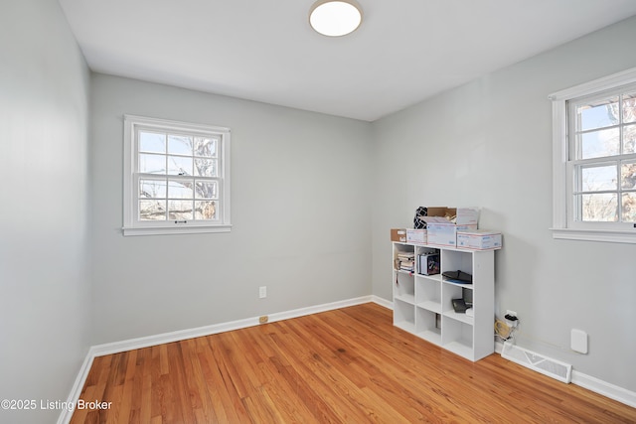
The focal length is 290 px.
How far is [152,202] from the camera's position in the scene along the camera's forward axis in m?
2.87

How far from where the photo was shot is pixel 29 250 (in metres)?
1.34

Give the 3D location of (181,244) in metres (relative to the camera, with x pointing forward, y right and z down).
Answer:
(2.94, -1.40, 0.34)

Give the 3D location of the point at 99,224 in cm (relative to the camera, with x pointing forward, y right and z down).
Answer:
(262, -199, 12)

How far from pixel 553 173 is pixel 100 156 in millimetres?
3878

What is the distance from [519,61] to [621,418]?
8.82 feet

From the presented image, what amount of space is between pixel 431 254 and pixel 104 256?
317 cm

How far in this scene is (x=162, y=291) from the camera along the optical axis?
9.37ft

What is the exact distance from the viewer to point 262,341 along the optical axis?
9.48 ft

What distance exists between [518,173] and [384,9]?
1.77 meters

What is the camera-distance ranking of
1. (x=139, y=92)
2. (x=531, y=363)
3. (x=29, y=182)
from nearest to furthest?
(x=29, y=182) < (x=531, y=363) < (x=139, y=92)

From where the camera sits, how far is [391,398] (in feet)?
6.57

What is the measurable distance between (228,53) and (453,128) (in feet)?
7.64

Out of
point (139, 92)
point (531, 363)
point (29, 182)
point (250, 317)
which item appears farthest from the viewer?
point (250, 317)

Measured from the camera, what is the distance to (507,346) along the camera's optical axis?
2.53 meters

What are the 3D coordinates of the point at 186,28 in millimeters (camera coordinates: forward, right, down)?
(2025, -931, -1300)

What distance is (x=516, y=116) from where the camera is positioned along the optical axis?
252 cm

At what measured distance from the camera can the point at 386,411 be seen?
1873 mm

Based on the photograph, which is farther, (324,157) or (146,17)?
(324,157)

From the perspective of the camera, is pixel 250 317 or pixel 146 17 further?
pixel 250 317

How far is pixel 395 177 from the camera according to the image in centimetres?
381

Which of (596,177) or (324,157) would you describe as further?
(324,157)

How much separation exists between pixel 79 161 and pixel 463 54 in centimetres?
318
